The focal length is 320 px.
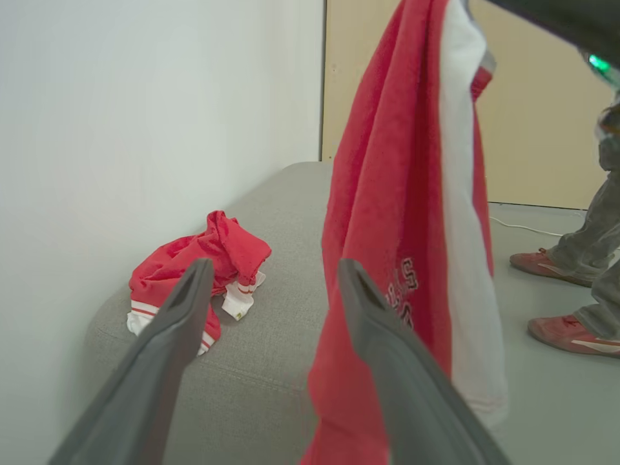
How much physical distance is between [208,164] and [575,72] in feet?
5.187

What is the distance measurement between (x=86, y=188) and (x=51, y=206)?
0.061 m

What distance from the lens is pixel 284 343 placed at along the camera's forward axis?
384 millimetres

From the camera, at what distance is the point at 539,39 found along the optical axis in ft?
4.402

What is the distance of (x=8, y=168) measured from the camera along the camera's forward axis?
35.1 cm

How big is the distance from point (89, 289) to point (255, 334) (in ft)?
1.048

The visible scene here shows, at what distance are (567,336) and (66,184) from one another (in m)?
1.113

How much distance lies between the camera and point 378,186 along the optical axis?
0.153m

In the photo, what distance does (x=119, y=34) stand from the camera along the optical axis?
1.540ft

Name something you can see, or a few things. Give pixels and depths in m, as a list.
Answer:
- beige panel (532, 129): 1.511 m
- seat (268, 323): 0.404 m

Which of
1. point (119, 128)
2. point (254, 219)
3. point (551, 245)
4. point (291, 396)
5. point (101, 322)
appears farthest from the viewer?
point (551, 245)

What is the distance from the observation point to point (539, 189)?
5.345 feet

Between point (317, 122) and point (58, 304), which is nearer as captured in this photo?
point (58, 304)

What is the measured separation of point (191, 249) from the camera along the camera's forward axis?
40.8 cm

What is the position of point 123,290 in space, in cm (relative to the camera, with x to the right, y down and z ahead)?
(-29.5, 9.2, 47.9)

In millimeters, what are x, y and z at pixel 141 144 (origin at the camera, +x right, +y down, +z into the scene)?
(-309, -163, 554)

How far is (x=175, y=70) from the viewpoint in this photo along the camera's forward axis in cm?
60.4

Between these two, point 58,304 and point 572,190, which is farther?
point 572,190
